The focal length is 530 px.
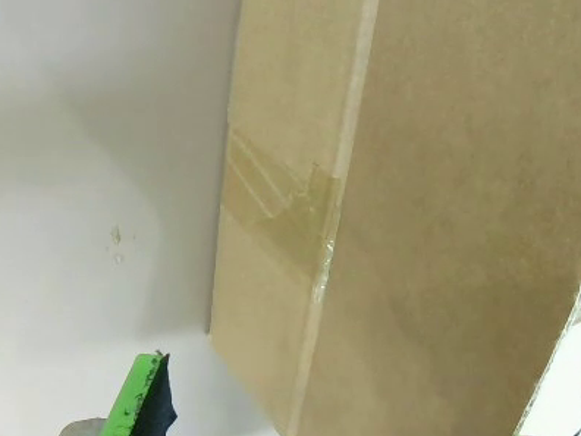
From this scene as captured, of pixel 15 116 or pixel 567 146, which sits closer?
pixel 567 146

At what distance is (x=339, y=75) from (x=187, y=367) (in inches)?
9.15

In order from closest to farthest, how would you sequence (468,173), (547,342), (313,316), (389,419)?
(547,342), (468,173), (389,419), (313,316)

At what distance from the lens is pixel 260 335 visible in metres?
0.27

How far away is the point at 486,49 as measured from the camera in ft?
0.41

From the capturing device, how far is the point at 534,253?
0.11m

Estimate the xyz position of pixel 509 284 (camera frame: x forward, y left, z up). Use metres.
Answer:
(0.114, -0.050, -0.015)

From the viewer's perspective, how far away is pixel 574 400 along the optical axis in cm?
43.8

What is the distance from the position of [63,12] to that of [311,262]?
0.16 m

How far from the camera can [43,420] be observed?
0.29 metres

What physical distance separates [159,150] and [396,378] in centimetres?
17.5

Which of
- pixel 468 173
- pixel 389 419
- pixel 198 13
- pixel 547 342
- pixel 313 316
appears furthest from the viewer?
pixel 198 13

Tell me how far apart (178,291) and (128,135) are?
0.10 m

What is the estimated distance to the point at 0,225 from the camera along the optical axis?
23.7cm

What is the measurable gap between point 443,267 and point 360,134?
0.07 metres

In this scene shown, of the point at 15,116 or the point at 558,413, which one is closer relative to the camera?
the point at 15,116

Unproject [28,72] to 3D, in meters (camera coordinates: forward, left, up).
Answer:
(0.218, 0.119, 0.068)

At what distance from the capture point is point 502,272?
0.382 feet

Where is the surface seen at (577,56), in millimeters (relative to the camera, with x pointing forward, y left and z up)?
(102, -63, 36)

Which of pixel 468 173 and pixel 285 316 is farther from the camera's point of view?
pixel 285 316

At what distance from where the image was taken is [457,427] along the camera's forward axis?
0.420ft

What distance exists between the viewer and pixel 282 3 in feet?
0.73

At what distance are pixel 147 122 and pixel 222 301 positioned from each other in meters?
0.12
